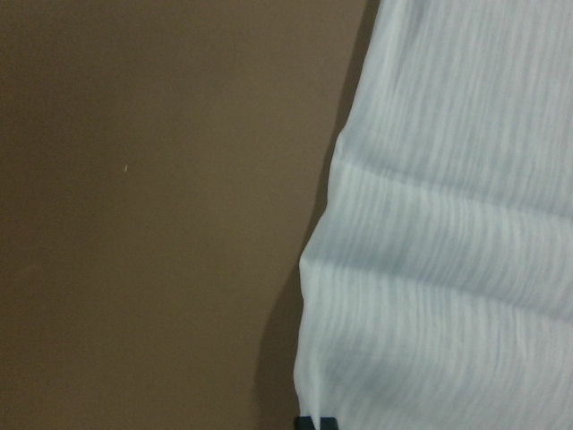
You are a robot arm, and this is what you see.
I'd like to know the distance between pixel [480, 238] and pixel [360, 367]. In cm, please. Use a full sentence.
The real-world distance between pixel [480, 238] and pixel [360, 367] is approximately 7.1 centimeters.
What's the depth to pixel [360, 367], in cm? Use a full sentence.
The camera sees pixel [360, 367] at a depth of 16.3 centimeters.
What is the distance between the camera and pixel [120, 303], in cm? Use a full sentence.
The camera's distance to pixel [120, 303] comes out to 16.8 centimeters.
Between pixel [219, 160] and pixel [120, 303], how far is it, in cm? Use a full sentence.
Pixel [120, 303] and pixel [219, 160] are 7.0 centimeters apart.
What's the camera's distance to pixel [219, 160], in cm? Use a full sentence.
Pixel [219, 160] appears at a camera distance of 17.4 centimeters.
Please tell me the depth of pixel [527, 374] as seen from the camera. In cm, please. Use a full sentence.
The distance between the lens and pixel [527, 374] is 16.5 centimeters.
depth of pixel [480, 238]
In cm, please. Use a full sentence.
The camera sees pixel [480, 238] at a depth of 17.0 centimeters.
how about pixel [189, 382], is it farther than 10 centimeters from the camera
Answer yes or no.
yes
